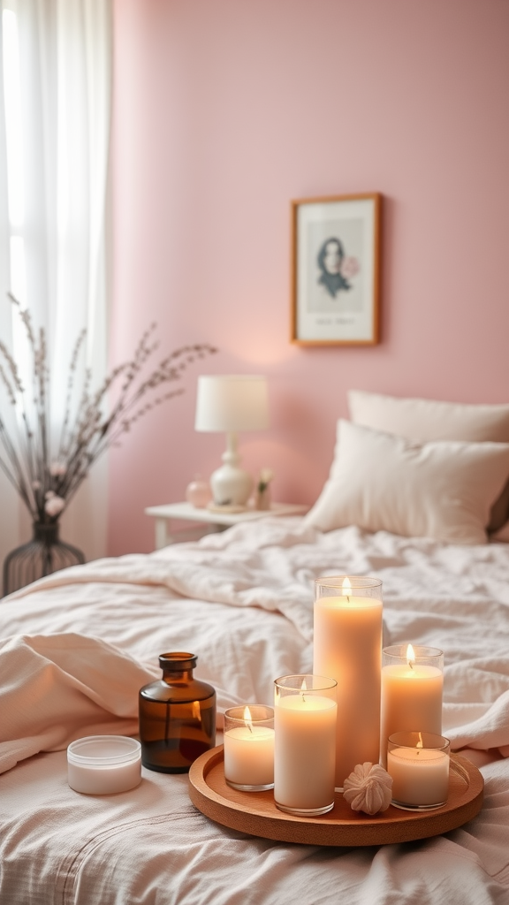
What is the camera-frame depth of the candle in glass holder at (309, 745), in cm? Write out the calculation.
Edge pixels: (306, 675), (306, 815)
Real size parallel to the image plane ≈ 15.9 cm
Size in pixels = 815 - 675 = 140 px
Focal length ≈ 970 px
Depth = focal length · real size / size in pixels = 970 · 15.9 / 140 = 110.2 cm
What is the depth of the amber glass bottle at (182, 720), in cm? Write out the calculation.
Edge pixels: (177, 651), (177, 773)
Real size parallel to the image plane ≈ 16.5 cm
Size in pixels = 773 - 651 = 122 px
Depth = focal length · real size / size in pixels = 970 · 16.5 / 122 = 131.2 cm
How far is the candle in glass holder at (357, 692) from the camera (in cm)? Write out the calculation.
Edge pixels: (345, 575), (340, 790)
Real size parallel to the image plane ≈ 25.7 cm
Size in pixels = √((345 - 340)² + (790 - 575)²) = 215 px
Depth = focal length · real size / size in pixels = 970 · 25.7 / 215 = 115.9 cm
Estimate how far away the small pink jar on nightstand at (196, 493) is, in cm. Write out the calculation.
Edge pixels: (198, 474), (198, 508)
Real size parallel to the image plane ≈ 13.7 cm
Size in pixels = 508 - 474 = 34 px
Depth = focal length · real size / size in pixels = 970 · 13.7 / 34 = 390.9 cm
